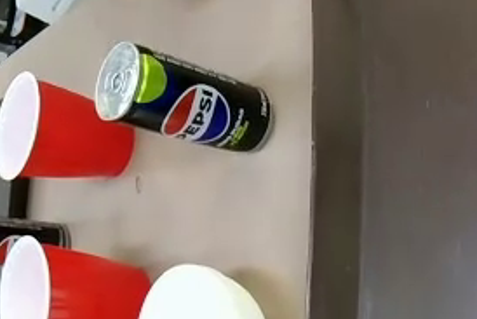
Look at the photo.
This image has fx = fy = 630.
[request] Any idea how wide the can at (154, 91) is in centimetres?
[reply] 4.6 centimetres
[request] the red cup at (53, 135) or the can at (154, 91) nearer to camera
[reply] The can
[request] how long is the can at (154, 91) actually, not in the image
In centimetres, please.
[reply] 11.9 centimetres
[request] what is distance between the red cup at (53, 135) and the can at (154, 91)
In centimetres, please.
[reply] 17.4 centimetres
